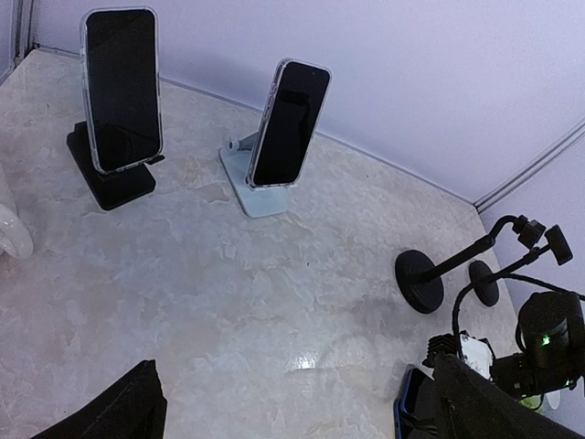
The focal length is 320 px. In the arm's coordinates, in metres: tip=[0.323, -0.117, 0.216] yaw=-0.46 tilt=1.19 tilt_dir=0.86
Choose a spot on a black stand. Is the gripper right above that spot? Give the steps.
Black stand: at (116, 189)
Spot straight below the gripper: (172, 406)
Gap right in the image ≈ -0.101 m
Gap up in the image ≈ 0.199 m
Image right, in the arm's axes = (cos(yaw), sin(yaw)) = (cos(-0.46), sin(-0.46)) = (0.896, -0.444)
Image up, in the arm's axes = (-sin(yaw), cos(yaw)) = (0.444, 0.896)
Move = gap right × image right + gap up × image up = -0.101 × (0.896, -0.444) + 0.199 × (0.444, 0.896) = (-0.002, 0.223) m
Goal = tip + move = (0.323, -0.117) + (-0.002, 0.223) = (0.321, 0.106) m
Distance to move = √((-0.002)² + 0.223²) = 0.223 m
Lined up (within 0.02 m)? 0.223 ≥ 0.02, so no
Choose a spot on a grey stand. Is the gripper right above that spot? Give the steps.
Grey stand: at (265, 201)
Spot straight below the gripper: (172, 406)
Gap right in the image ≈ 0.076 m
Gap up in the image ≈ 0.254 m
Image right, in the arm's axes = (cos(yaw), sin(yaw)) = (cos(-0.46), sin(-0.46)) = (0.896, -0.444)
Image up, in the arm's axes = (-sin(yaw), cos(yaw)) = (0.444, 0.896)
Move = gap right × image right + gap up × image up = 0.076 × (0.896, -0.444) + 0.254 × (0.444, 0.896) = (0.181, 0.194) m
Goal = tip + move = (0.323, -0.117) + (0.181, 0.194) = (0.504, 0.077) m
Distance to move = √(0.181² + 0.194²) = 0.265 m
Lined up (within 0.02 m)? 0.265 ≥ 0.02, so no
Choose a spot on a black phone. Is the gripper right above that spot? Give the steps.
Black phone: at (415, 401)
Spot straight below the gripper: (172, 406)
Gap right in the image ≈ 0.298 m
Gap up in the image ≈ 0.011 m
Image right, in the arm's axes = (cos(yaw), sin(yaw)) = (cos(-0.46), sin(-0.46)) = (0.896, -0.444)
Image up, in the arm's axes = (-sin(yaw), cos(yaw)) = (0.444, 0.896)
Move = gap right × image right + gap up × image up = 0.298 × (0.896, -0.444) + 0.011 × (0.444, 0.896) = (0.272, -0.122) m
Goal = tip + move = (0.323, -0.117) + (0.272, -0.122) = (0.595, -0.239) m
Distance to move = √(0.272² + (-0.122)²) = 0.298 m
Lined up (within 0.02 m)? 0.298 ≥ 0.02, so no
